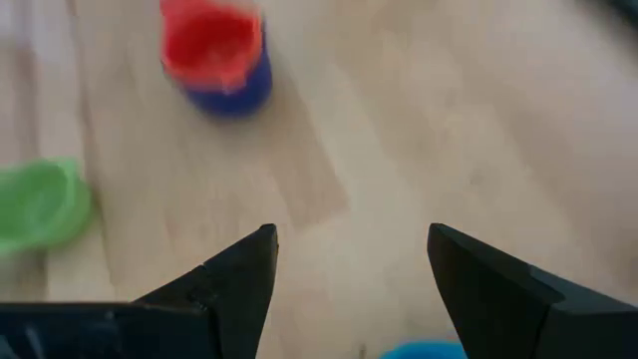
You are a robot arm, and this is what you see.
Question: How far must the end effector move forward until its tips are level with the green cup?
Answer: 14.5 cm

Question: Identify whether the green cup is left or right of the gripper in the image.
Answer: left

